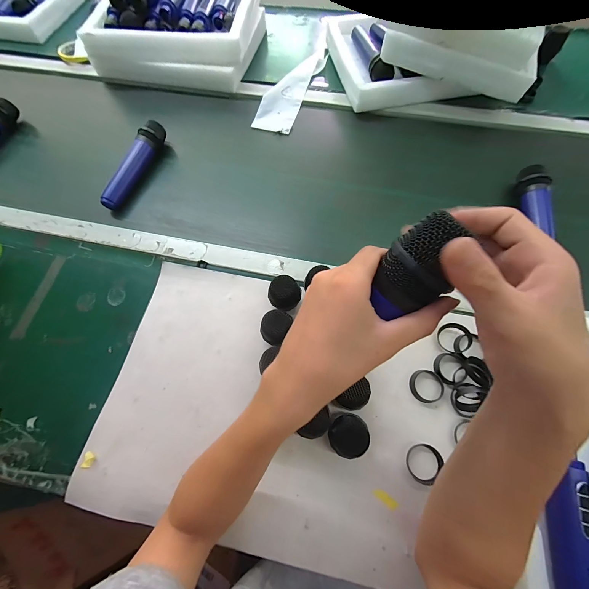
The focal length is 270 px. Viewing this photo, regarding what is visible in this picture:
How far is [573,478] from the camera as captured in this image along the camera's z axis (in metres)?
0.29

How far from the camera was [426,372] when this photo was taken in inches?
14.75

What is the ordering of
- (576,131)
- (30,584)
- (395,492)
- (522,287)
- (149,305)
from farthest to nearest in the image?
(30,584) → (576,131) → (149,305) → (395,492) → (522,287)

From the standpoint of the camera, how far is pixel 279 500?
33.1cm

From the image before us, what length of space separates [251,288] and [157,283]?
0.15 m

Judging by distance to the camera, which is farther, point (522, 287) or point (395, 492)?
point (395, 492)

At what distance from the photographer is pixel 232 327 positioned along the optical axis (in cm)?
41.9

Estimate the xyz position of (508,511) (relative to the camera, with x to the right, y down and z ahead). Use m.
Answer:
(0.160, 0.162, 0.202)

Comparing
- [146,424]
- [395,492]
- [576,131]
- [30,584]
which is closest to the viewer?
[395,492]

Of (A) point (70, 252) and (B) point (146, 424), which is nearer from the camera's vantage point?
(B) point (146, 424)

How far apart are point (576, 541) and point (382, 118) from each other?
0.72 m

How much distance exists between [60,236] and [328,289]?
54.9cm

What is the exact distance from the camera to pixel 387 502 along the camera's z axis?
330 millimetres

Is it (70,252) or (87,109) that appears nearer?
(70,252)

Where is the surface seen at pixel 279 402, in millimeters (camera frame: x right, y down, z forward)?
(-10, 72, 180)

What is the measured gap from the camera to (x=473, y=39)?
48.7 cm

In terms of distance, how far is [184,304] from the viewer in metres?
0.43

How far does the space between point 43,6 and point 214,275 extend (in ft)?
3.16

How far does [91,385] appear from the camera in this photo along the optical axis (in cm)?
39.3

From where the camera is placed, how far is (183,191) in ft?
1.80

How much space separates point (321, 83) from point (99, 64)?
0.53 meters

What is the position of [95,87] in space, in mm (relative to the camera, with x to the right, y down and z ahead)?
(-491, -510, 665)

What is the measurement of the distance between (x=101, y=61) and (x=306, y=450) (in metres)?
0.92
